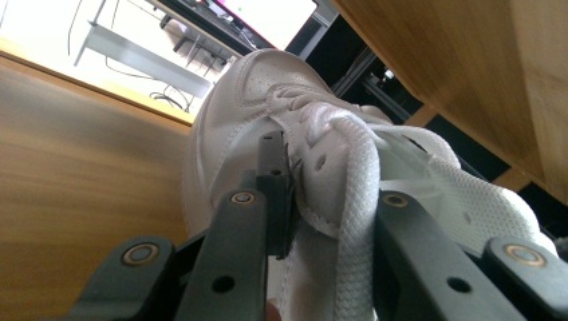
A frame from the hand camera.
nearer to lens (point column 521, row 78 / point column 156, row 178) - point column 521, row 78
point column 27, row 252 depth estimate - 11.9 cm
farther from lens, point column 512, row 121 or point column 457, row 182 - point column 512, row 121
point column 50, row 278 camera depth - 11.7 cm
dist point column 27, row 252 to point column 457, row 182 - 16.6 cm
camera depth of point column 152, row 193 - 18.9 cm
